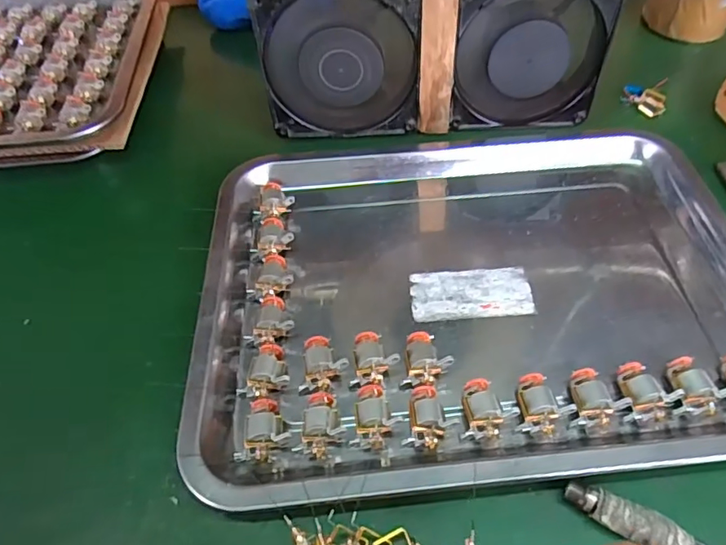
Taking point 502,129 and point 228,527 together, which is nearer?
point 228,527

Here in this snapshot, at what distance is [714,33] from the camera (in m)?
0.52

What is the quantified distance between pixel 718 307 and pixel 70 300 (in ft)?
1.40

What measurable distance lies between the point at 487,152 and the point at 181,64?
1.190 feet

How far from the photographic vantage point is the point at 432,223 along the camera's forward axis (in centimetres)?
53.2

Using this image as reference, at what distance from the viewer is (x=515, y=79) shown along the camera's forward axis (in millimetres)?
416

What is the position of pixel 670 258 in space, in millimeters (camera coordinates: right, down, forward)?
(209, -10, 345)

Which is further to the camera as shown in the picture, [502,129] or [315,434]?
[502,129]

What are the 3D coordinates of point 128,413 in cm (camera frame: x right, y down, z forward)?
(-13.1, 7.9, 31.0)

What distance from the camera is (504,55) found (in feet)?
1.33

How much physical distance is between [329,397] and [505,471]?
100 mm

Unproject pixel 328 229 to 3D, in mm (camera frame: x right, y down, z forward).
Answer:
(-38, -48, 601)

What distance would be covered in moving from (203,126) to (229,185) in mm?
192

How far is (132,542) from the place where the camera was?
267 millimetres

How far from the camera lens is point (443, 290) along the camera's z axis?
1.139 feet

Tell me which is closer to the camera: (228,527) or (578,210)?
(228,527)

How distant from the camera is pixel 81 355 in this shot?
1.126ft

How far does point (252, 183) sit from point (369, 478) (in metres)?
0.23

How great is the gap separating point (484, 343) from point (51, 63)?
508 mm

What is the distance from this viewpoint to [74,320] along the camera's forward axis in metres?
0.37

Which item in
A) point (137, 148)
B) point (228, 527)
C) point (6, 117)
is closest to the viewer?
point (228, 527)

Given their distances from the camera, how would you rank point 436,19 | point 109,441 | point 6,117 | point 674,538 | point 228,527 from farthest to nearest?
point 6,117
point 436,19
point 109,441
point 228,527
point 674,538

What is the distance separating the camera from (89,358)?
34.1cm
